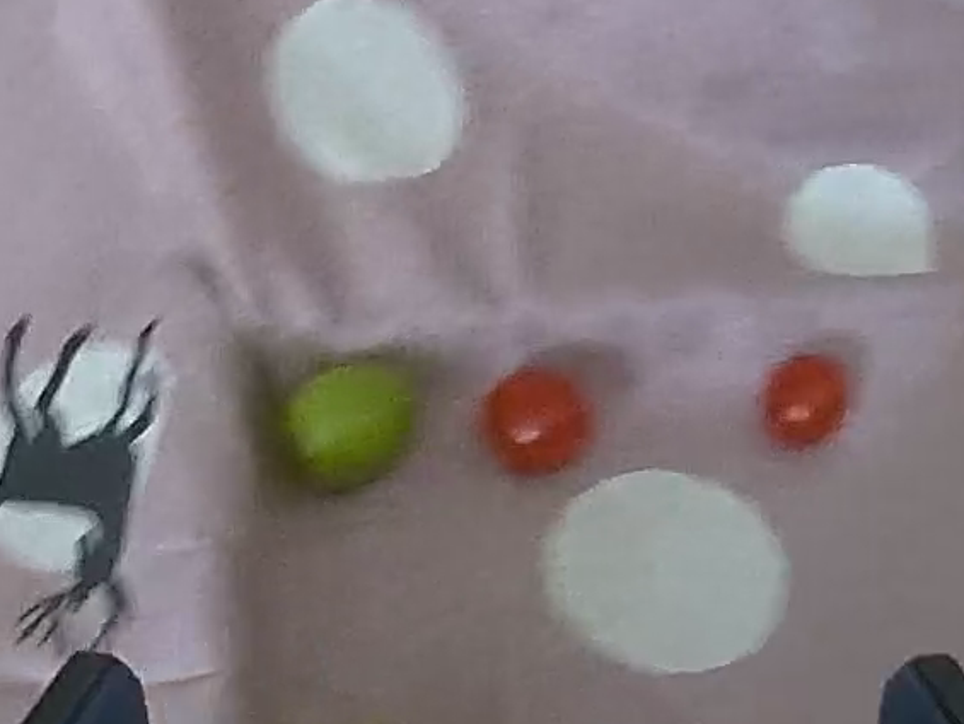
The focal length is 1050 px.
- To wedge a folded napkin into the gap between the round red tomato at 536,415 and the green fruit at 355,415, which side of the round red tomato at 536,415 should it go against, from the camera's view: right or left?
- Left
- To drag a cursor across this photo from the round red tomato at 536,415 to the green fruit at 355,415, which way would you move the mouse, right or left?
- Left
